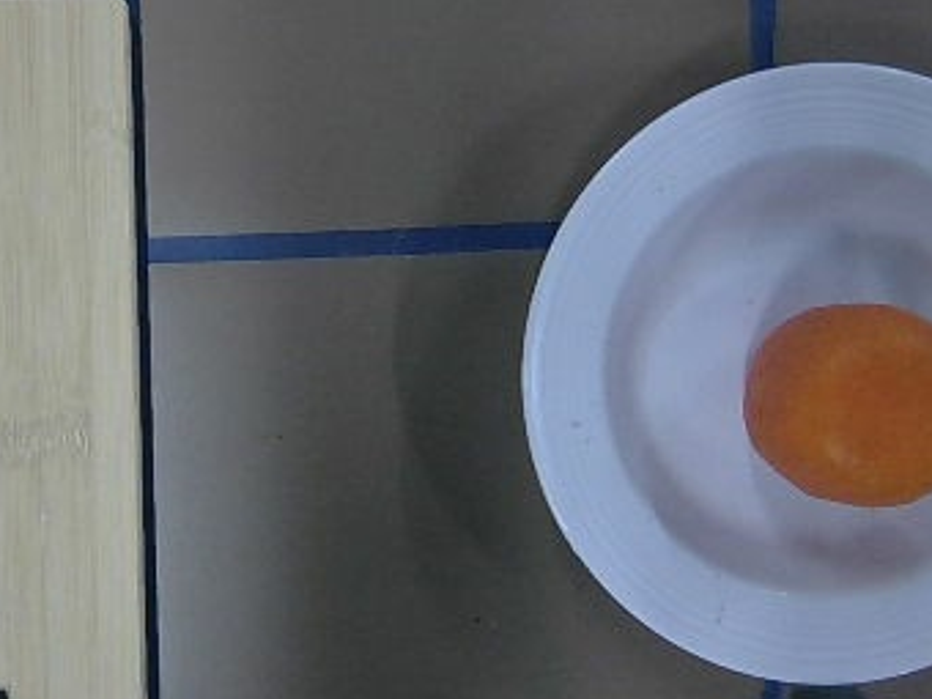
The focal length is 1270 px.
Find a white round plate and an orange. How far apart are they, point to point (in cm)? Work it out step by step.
White round plate: pixel (810, 185), depth ~ 46.9 cm
Orange: pixel (864, 398), depth ~ 41.8 cm
Gap across the image ~ 7.4 cm
Depth gap = 46.9 - 41.8 = 5.1 cm
Distance = sqrt(gap across the image**2 + depth gap**2) = sqrt(7.4**2 + 5.1**2) = 9.0 cm
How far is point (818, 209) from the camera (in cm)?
47.4
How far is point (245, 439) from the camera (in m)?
0.487
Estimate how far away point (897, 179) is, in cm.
46.6
